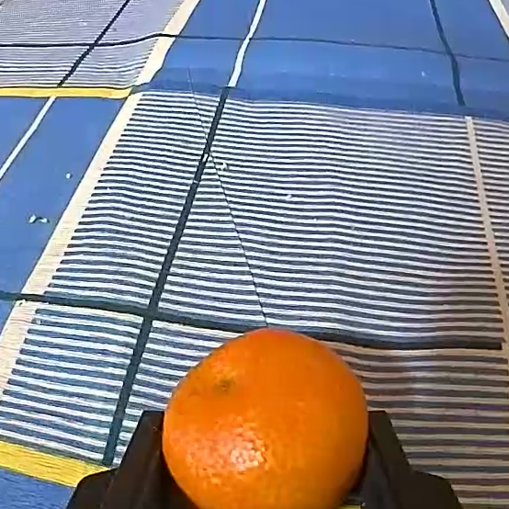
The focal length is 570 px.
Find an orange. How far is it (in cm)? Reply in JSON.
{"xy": [266, 431], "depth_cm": 9.4}
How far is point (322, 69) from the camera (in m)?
0.228
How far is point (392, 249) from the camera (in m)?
0.162
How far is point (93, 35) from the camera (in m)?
0.263
